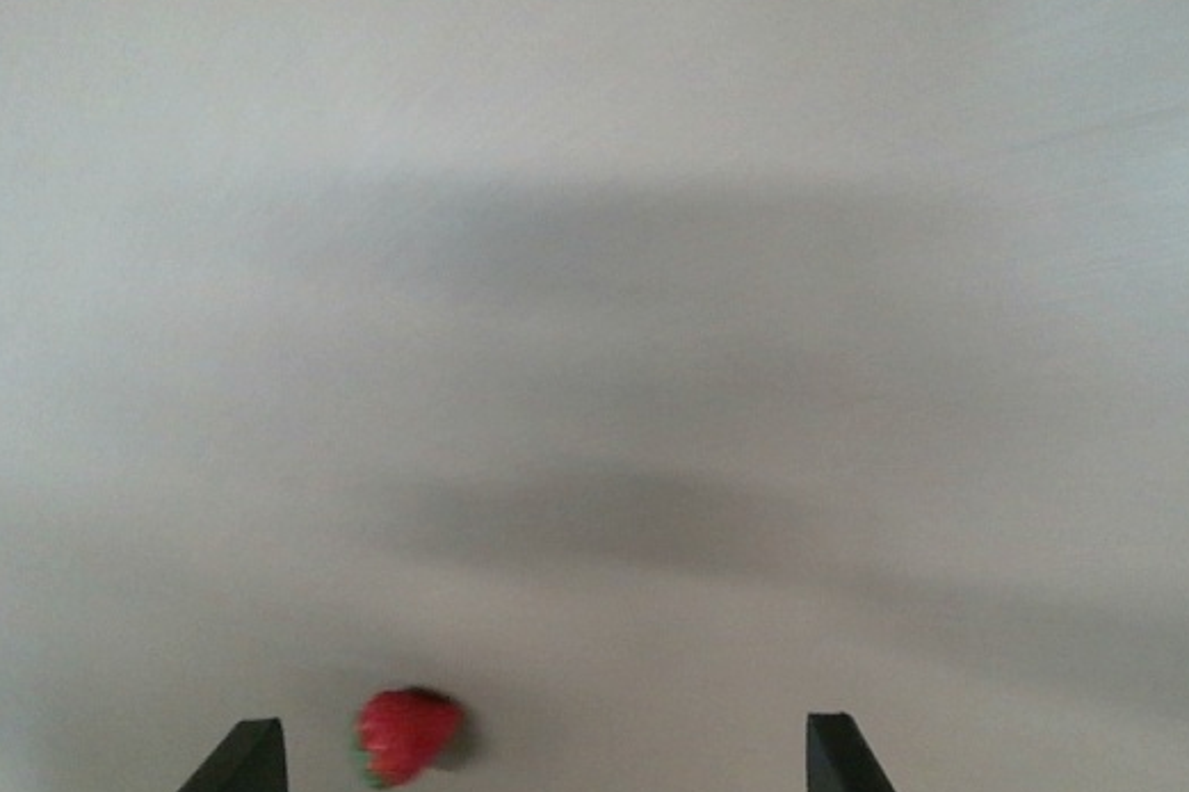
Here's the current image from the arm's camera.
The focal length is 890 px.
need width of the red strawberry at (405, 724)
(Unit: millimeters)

Maybe 30 mm.

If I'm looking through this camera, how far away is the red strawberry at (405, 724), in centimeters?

Maybe 30.4 cm.

